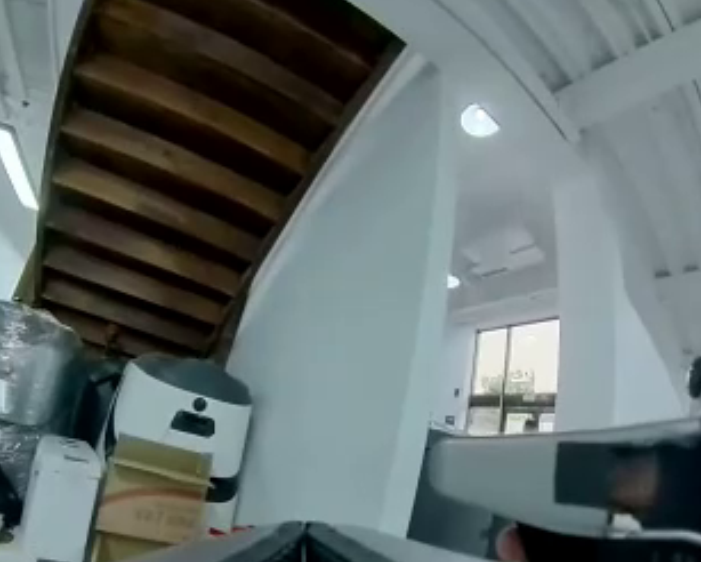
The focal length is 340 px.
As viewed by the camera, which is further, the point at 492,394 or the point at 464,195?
the point at 492,394

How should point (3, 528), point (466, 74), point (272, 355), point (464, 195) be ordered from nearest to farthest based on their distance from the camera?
point (3, 528) → point (466, 74) → point (272, 355) → point (464, 195)

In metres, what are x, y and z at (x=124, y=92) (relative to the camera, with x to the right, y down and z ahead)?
(-0.947, -0.880, 1.284)

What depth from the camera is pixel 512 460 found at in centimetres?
10.0

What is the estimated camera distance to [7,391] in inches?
30.94

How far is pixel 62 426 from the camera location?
0.98m

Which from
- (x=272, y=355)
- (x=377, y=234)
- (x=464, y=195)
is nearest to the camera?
(x=377, y=234)

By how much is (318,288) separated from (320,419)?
603 millimetres

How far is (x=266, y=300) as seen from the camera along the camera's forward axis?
6.760 ft

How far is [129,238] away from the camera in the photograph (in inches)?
67.30

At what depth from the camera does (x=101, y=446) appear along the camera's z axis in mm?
949

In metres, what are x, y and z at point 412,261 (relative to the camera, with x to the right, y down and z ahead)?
(0.176, -0.057, 0.999)

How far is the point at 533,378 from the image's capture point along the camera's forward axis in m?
6.42

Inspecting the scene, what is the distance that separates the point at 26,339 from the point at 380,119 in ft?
5.86

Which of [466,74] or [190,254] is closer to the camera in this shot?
[466,74]

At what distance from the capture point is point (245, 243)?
6.189 feet

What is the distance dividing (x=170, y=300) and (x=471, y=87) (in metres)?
1.95

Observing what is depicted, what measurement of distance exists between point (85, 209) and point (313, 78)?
4.489 feet

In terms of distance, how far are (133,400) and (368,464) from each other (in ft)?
2.85

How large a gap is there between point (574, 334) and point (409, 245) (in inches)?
34.67

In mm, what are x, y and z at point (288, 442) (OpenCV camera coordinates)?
(-214, 571, 1116)

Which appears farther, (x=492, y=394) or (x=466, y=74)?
(x=492, y=394)

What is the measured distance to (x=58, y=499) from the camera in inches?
22.04
